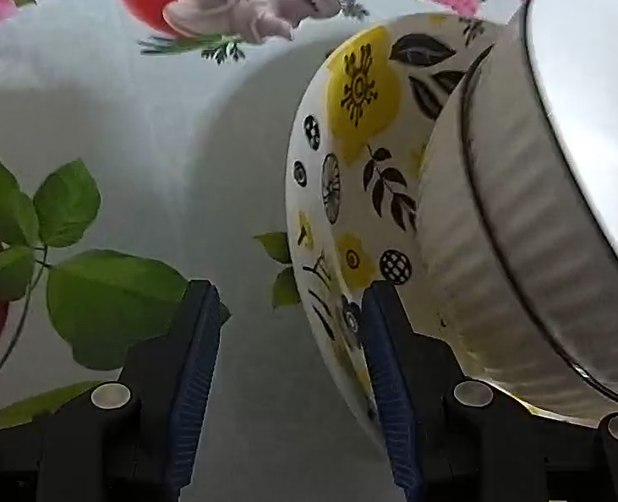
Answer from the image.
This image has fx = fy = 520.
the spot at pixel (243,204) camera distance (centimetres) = 17
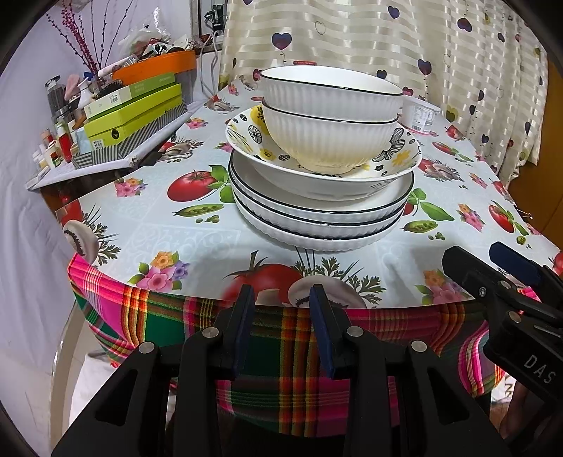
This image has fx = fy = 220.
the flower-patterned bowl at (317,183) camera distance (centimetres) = 13
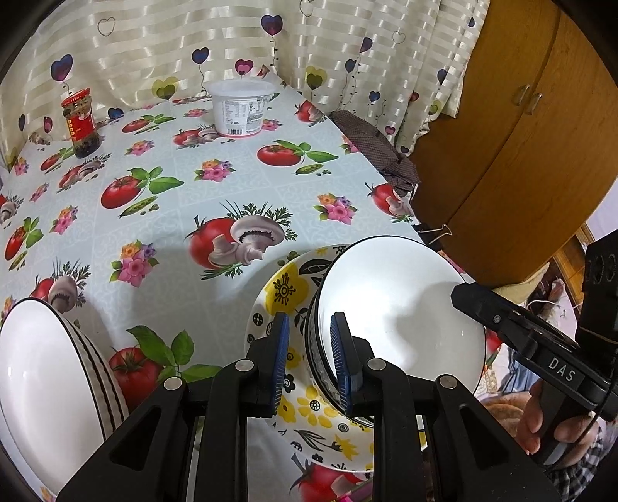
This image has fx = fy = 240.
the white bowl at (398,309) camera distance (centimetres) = 16
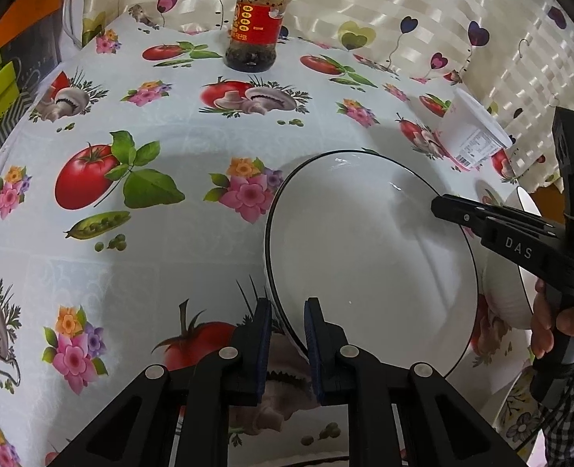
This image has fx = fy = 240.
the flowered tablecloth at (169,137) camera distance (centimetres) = 18
